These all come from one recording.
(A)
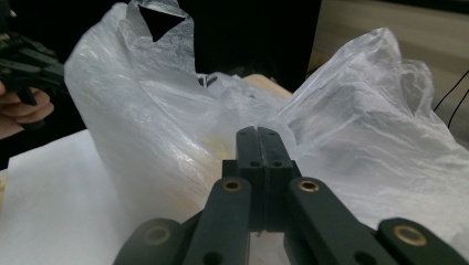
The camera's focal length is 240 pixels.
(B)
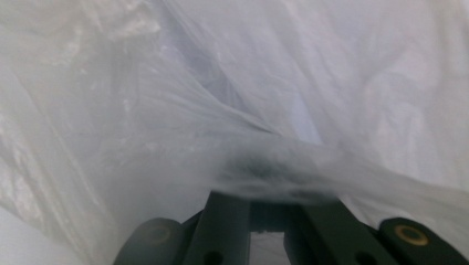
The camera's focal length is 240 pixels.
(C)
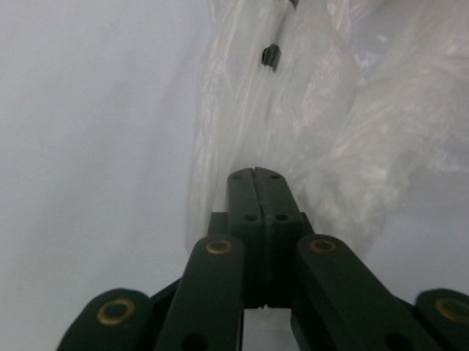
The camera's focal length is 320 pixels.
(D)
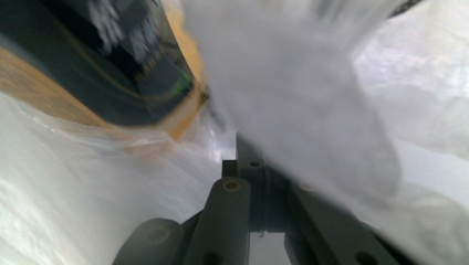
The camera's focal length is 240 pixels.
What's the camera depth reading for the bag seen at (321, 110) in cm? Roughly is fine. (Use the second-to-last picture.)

12 cm

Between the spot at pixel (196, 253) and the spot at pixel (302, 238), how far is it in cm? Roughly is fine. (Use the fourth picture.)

3 cm

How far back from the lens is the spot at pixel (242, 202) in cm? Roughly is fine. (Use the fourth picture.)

6 cm

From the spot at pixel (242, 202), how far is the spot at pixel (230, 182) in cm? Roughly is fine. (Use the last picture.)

1 cm

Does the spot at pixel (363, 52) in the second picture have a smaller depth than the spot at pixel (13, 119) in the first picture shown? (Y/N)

Y

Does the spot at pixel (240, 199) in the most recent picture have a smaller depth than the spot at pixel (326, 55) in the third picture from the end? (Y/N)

Y

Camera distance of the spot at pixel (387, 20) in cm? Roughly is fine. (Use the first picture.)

122 cm

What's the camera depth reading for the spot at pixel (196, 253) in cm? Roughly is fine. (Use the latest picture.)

5 cm

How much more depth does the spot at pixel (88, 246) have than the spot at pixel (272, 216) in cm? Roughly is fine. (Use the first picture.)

23 cm

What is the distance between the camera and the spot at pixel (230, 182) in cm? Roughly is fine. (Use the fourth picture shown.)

7 cm

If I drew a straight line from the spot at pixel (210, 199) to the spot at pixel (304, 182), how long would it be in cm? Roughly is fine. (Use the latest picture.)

3 cm

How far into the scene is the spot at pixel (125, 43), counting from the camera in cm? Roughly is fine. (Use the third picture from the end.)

10 cm

